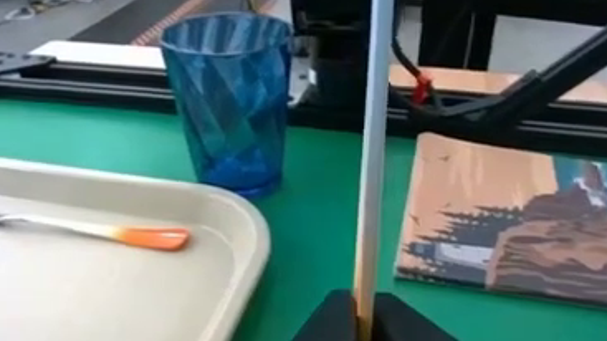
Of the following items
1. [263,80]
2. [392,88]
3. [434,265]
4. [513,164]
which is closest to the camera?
[434,265]

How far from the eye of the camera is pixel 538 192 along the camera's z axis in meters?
0.381

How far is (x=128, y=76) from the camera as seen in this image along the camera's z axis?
0.565 meters

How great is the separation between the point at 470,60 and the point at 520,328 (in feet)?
2.139

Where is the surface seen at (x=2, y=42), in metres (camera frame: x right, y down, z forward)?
(-1.858, -0.785, 3.414)

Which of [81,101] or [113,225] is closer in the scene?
[113,225]

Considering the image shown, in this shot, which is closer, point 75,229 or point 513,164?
point 75,229

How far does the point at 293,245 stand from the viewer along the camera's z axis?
0.350m

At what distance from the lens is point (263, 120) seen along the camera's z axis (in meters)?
0.369

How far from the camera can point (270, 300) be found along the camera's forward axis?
309 millimetres

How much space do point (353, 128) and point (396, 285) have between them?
0.194 meters

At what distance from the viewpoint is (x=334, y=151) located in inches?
17.84

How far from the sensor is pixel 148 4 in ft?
13.100

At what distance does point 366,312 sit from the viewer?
0.303ft

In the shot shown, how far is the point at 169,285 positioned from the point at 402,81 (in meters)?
0.370

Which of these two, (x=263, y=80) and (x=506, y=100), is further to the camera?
(x=506, y=100)

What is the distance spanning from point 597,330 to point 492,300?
57 millimetres

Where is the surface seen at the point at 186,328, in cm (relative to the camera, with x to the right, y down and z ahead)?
(-6.4, 8.7, 28.8)

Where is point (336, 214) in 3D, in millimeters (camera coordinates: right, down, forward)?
(24, 32, 379)

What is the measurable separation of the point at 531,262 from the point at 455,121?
16.7 centimetres

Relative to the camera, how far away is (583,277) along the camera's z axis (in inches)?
12.20

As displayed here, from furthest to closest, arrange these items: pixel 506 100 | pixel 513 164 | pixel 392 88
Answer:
pixel 392 88 → pixel 506 100 → pixel 513 164

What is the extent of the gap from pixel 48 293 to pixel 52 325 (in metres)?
0.027
